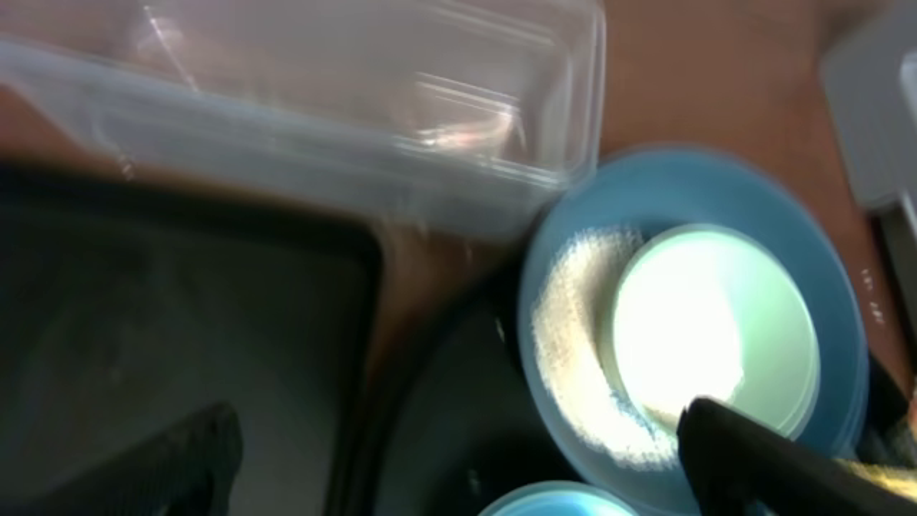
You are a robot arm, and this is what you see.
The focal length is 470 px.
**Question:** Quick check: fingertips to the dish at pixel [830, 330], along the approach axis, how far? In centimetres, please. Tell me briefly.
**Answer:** I'd say 15.2 cm.

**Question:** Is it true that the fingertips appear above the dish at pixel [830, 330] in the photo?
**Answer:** No.

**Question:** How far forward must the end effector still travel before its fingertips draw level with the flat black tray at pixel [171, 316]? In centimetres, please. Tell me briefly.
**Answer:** Looks like 14.6 cm.

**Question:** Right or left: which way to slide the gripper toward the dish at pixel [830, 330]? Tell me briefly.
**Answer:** Confirmed: right.

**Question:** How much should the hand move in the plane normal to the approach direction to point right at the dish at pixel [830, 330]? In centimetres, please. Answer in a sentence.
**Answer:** It's 21.4 cm right and 8.3 cm down in the gripper's frame.

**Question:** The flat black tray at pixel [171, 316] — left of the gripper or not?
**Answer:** Yes

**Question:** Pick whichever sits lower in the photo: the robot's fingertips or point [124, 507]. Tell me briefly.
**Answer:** Point [124, 507] is lower in the photo.

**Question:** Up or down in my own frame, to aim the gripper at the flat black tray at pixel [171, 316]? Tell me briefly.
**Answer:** The gripper should go down.

